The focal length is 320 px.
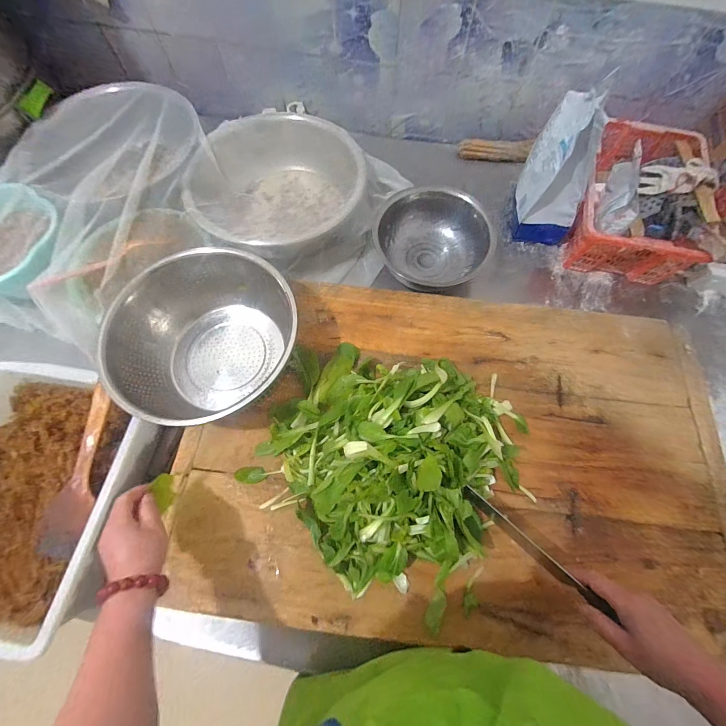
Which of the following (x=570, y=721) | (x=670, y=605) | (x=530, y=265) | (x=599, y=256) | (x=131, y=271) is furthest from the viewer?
(x=530, y=265)

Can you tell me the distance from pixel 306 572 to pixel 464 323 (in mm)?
504

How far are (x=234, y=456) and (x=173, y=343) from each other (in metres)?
0.244

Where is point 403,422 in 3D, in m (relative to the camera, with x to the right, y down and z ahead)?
(0.061, 0.088, 0.482)

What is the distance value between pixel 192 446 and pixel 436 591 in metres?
0.442

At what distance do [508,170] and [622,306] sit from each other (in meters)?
0.459

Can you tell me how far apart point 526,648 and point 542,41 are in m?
1.141

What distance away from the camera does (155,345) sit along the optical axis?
57.8 centimetres

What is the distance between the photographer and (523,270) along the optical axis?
78.3 centimetres

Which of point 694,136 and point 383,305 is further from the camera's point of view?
point 694,136

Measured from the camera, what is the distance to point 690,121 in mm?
786

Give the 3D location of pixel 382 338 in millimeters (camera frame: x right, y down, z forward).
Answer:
(37, -47, 622)

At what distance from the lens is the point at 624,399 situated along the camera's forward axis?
585mm

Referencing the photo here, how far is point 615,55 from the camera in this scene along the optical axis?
0.717m

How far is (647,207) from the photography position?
0.717m

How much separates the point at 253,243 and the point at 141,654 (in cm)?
61.9

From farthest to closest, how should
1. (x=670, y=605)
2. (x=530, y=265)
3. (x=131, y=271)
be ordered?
(x=530, y=265) > (x=131, y=271) > (x=670, y=605)

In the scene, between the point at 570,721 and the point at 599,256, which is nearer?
the point at 570,721

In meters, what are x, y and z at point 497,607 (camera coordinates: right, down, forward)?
(0.193, 0.350, 0.463)

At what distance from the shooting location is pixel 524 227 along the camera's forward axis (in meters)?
0.776

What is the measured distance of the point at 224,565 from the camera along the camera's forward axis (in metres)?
0.486

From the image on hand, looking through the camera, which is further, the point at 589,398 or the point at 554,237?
the point at 554,237

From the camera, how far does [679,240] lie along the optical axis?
689mm
